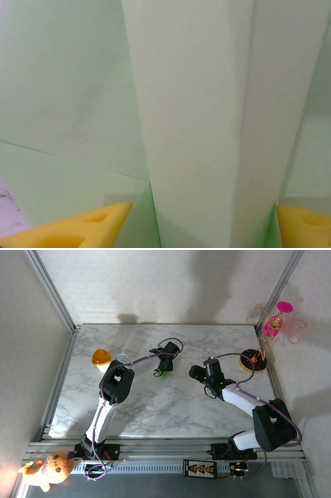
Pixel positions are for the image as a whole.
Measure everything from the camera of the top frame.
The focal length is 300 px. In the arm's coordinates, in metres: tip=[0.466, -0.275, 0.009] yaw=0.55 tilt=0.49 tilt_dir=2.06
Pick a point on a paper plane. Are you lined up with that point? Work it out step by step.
Paper plane: pixel (196, 92)
Where the gripper would land: (205, 219)
Offset right in the picture ≈ -0.003 m
Offset up in the picture ≈ 0.039 m
Picture right, in the arm's axes = (cos(yaw), sin(yaw)) = (cos(0.55), sin(0.55)) = (0.853, 0.523)
Picture up, in the arm's axes = (-sin(yaw), cos(yaw)) = (-0.523, 0.853)
Move = offset right × picture right + offset up × picture up = -0.003 × (0.853, 0.523) + 0.039 × (-0.523, 0.853) = (-0.023, 0.032) m
Target = tip + move = (0.466, -0.275) + (-0.023, 0.032) = (0.443, -0.243) m
Length of the move = √((-0.023)² + 0.032²) = 0.039 m
Lined up (within 0.02 m)? 0.039 ≥ 0.02, so no
